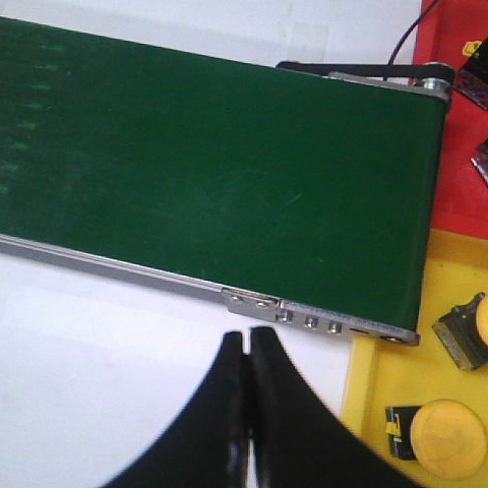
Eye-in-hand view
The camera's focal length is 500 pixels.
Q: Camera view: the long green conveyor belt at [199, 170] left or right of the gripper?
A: left
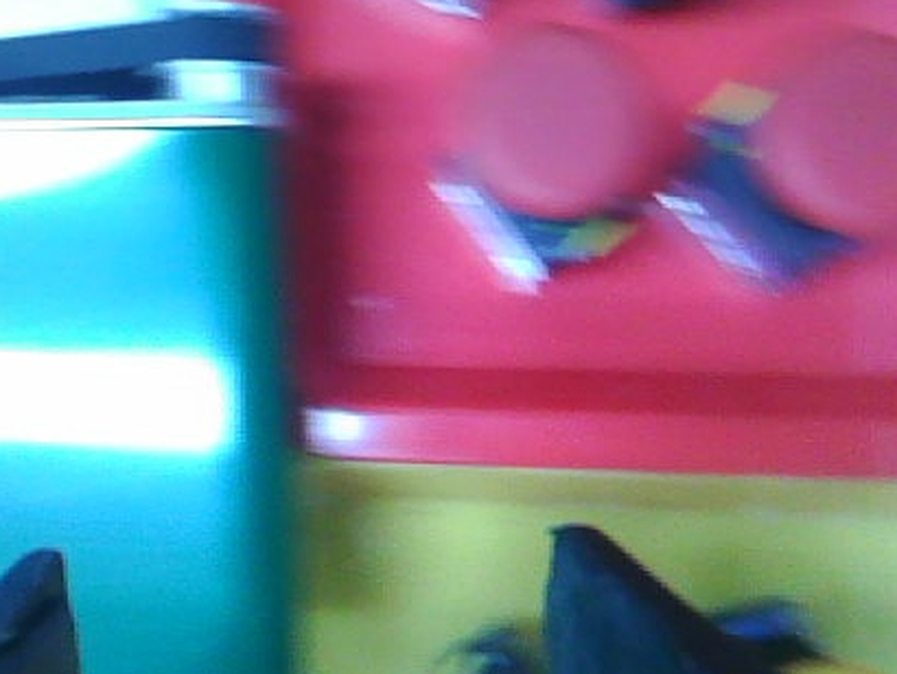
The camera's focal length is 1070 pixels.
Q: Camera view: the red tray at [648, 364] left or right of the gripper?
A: right
